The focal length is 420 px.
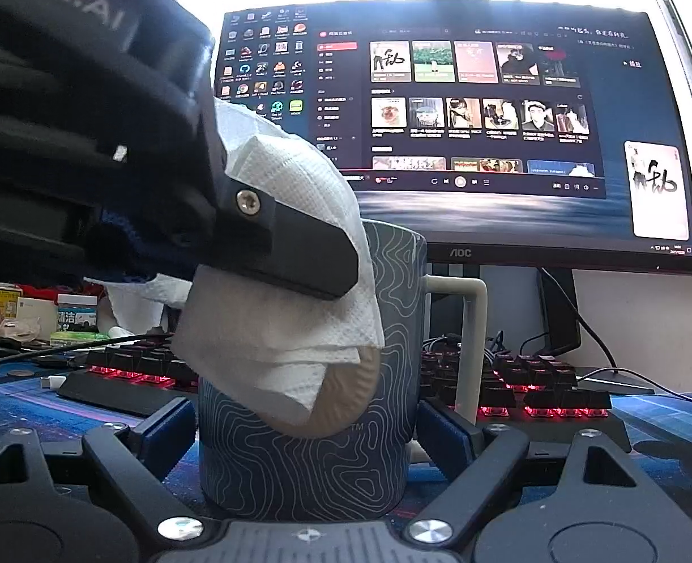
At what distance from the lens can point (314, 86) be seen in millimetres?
465

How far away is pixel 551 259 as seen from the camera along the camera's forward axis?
408mm

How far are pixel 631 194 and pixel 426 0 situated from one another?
342 millimetres

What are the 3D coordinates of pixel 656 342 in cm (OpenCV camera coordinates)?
(51.9, 9.0, 55.6)

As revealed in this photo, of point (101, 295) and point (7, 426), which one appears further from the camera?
point (101, 295)

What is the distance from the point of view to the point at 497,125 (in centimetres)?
42.7

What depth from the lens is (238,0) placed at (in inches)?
30.80

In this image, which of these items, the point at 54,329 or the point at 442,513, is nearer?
the point at 442,513

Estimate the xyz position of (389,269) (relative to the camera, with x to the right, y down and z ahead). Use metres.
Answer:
(0.012, -0.003, 0.113)

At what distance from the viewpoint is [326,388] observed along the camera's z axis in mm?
102

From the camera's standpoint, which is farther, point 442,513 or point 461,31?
point 461,31

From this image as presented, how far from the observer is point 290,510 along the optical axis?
0.334 ft

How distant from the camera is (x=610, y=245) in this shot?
38.8 centimetres

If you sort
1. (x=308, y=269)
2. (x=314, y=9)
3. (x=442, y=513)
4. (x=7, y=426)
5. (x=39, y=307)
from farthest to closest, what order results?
1. (x=314, y=9)
2. (x=39, y=307)
3. (x=7, y=426)
4. (x=308, y=269)
5. (x=442, y=513)

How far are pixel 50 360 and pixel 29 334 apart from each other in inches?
5.10

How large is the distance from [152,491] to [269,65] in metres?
0.514

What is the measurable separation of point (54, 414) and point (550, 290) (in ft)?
1.853

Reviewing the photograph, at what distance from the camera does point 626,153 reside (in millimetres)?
384

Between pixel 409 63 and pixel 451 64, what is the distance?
0.050 metres

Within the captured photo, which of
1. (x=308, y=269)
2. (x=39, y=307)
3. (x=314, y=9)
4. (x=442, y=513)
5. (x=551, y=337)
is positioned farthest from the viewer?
(x=551, y=337)

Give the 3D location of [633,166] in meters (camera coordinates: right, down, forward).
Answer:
(0.326, -0.132, 0.381)

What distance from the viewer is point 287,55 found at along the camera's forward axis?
470 millimetres

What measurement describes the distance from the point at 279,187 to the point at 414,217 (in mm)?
348
